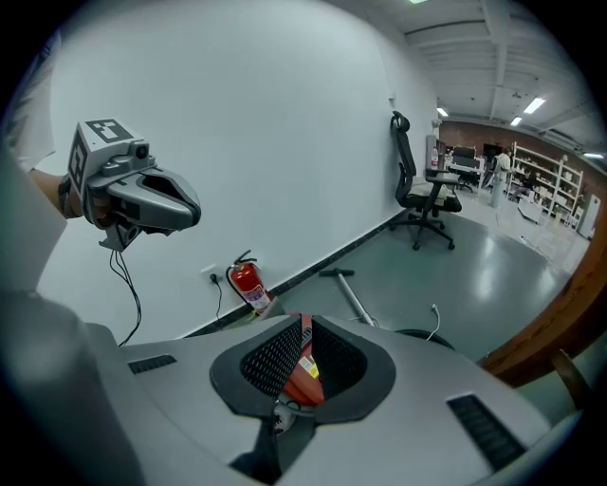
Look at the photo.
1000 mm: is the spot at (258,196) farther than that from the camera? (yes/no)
No

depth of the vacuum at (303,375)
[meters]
0.272 m

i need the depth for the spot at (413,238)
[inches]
48.6 in

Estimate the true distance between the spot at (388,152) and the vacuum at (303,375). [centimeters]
155.4 cm

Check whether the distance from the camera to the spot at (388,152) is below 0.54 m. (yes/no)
No

